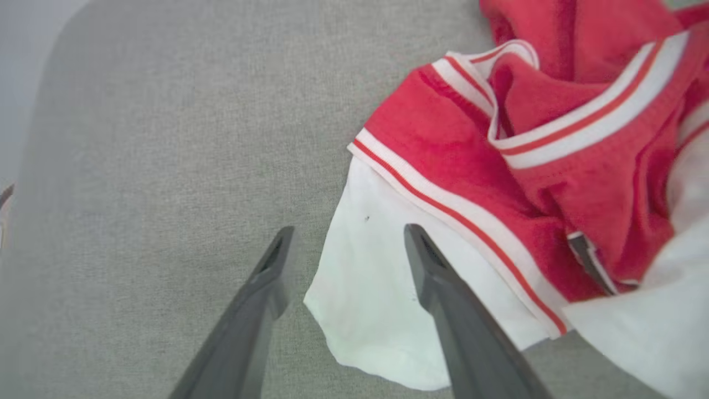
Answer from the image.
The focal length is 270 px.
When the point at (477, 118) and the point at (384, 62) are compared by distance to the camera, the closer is the point at (477, 118).
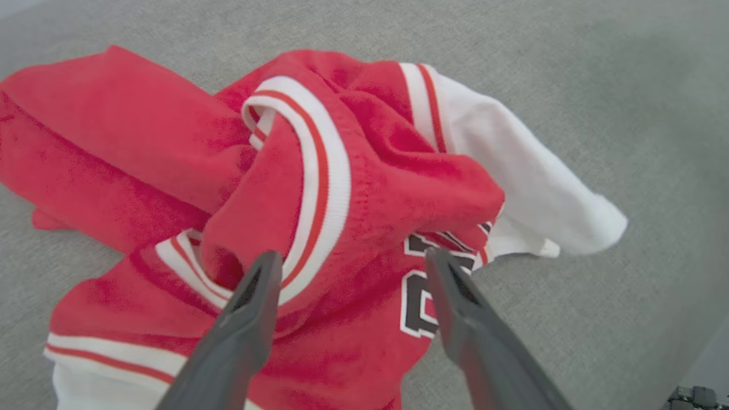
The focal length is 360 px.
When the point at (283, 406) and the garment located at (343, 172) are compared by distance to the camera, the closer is the garment located at (343, 172).
